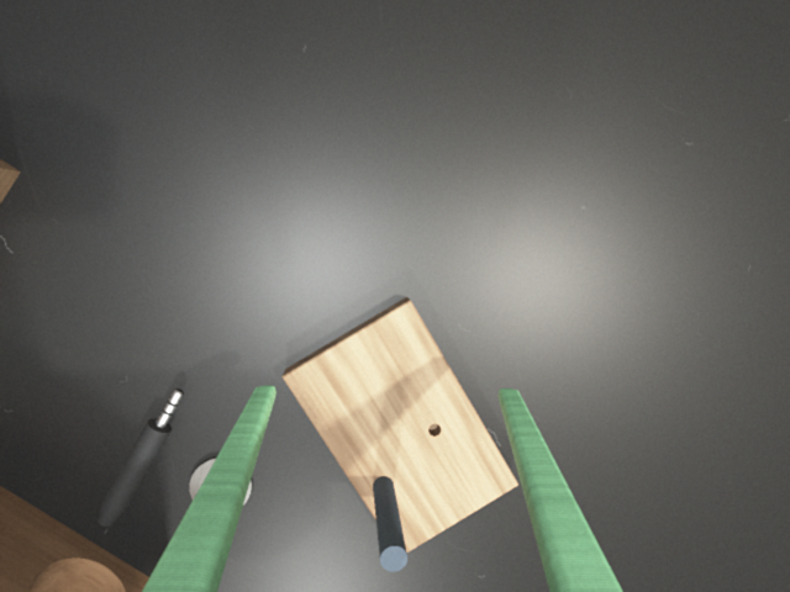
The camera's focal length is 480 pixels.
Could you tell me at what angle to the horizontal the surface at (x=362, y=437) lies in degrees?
0
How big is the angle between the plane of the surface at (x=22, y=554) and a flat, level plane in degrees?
90
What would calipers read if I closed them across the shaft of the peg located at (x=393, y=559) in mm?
7
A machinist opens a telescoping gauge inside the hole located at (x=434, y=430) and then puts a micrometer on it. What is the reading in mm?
5
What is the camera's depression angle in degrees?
81
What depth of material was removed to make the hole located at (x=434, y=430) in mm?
6
